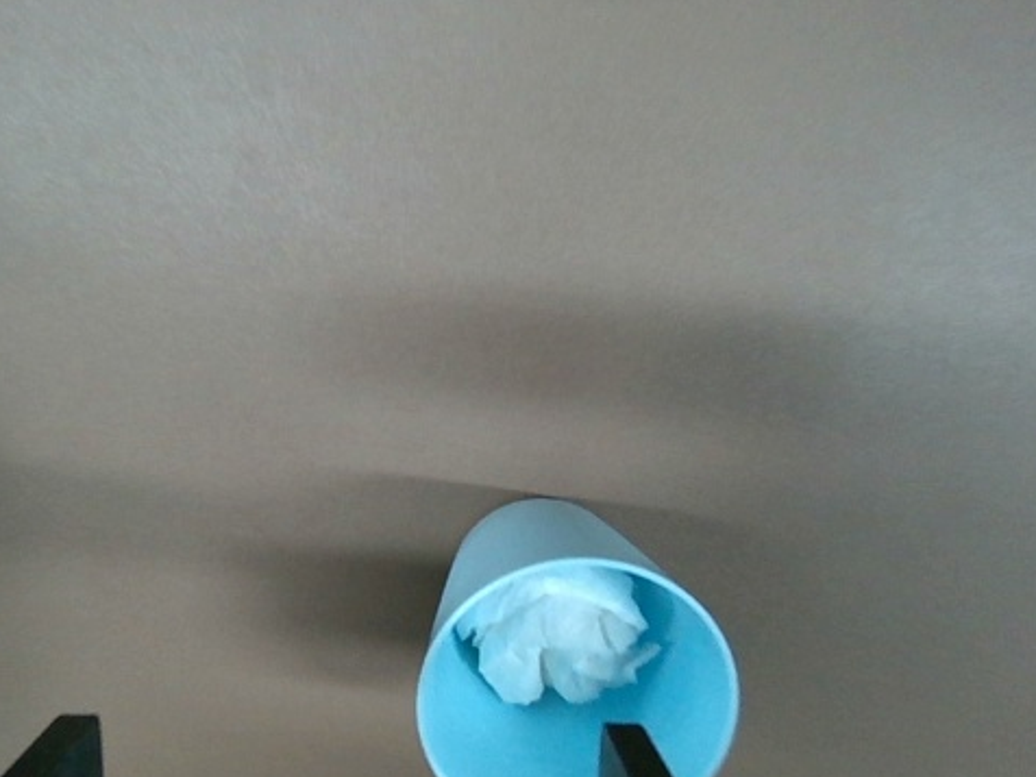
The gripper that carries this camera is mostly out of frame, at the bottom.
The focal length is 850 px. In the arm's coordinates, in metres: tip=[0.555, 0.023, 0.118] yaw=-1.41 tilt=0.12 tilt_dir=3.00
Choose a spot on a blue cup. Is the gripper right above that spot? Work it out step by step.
Blue cup: at (516, 765)
Spot straight below the gripper: (386, 563)
Offset right in the image ≈ 0.039 m
Offset up in the image ≈ -0.041 m
Image right, in the arm's axes = (cos(yaw), sin(yaw)) = (cos(-1.41), sin(-1.41)) = (0.160, -0.987)
Image up, in the arm's axes = (-sin(yaw), cos(yaw)) = (0.987, 0.160)
Move = offset right × image right + offset up × image up = 0.039 × (0.160, -0.987) + (-0.041) × (0.987, 0.160) = (-0.034, -0.045) m
New position = tip + move = (0.555, 0.023) + (-0.034, -0.045) = (0.521, -0.022) m
Distance to move = √((-0.034)² + (-0.045)²) = 0.056 m
Lined up (within 0.02 m)? 0.056 ≥ 0.02, so no
